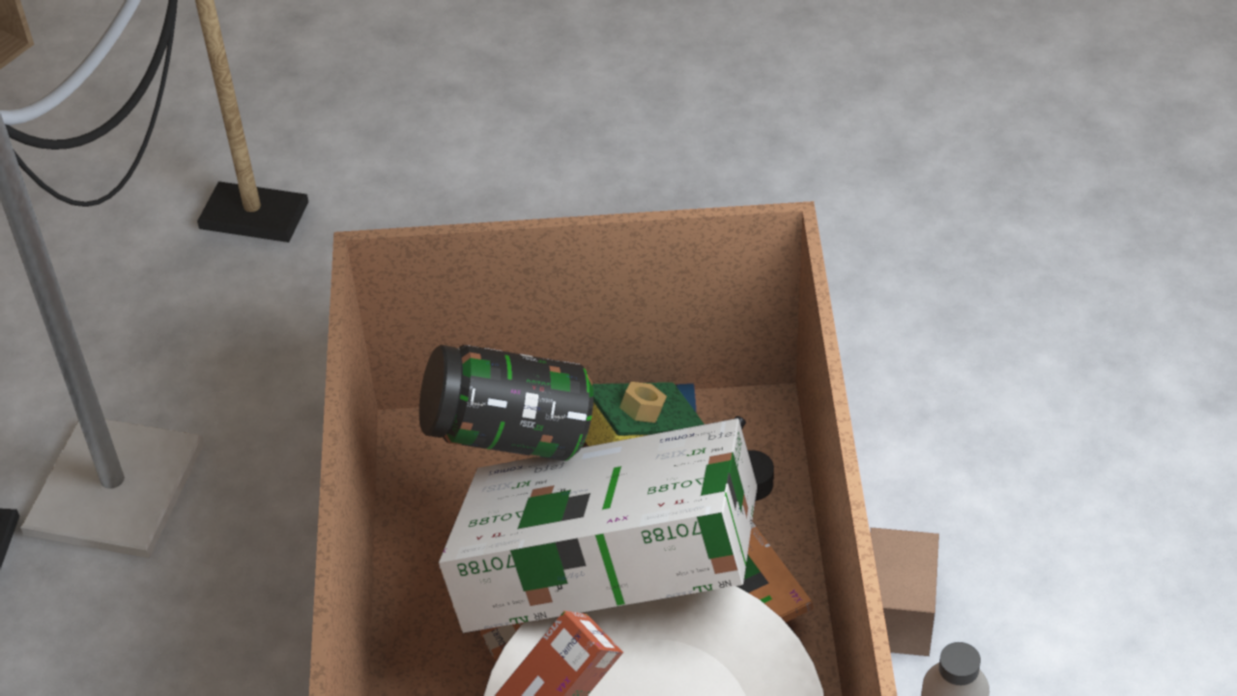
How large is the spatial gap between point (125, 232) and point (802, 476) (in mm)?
726

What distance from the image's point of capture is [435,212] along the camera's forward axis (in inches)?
81.03

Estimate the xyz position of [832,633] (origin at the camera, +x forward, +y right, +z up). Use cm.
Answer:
(170.5, 17.5, -23.4)

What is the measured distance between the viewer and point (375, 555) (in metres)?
1.77

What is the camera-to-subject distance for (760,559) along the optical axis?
1.70 meters

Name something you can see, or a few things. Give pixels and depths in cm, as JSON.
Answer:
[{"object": "jar", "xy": [505, 401], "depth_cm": 160.7}, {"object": "nut", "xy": [643, 402], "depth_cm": 172.1}]

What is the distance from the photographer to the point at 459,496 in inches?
71.43

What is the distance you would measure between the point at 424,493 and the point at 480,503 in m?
0.19

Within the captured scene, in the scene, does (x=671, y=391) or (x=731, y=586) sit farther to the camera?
(x=671, y=391)

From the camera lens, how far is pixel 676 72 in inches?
86.09

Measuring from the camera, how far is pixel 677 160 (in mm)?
2095

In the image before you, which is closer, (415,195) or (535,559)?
(535,559)

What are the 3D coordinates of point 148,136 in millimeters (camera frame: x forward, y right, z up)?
(1787, -403, 181)

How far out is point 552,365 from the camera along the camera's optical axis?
1.64 m

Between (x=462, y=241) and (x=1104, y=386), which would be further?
(x=1104, y=386)

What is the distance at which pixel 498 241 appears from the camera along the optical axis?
5.688ft

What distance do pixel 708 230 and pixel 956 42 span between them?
0.59 metres

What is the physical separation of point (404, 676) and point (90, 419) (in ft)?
1.13
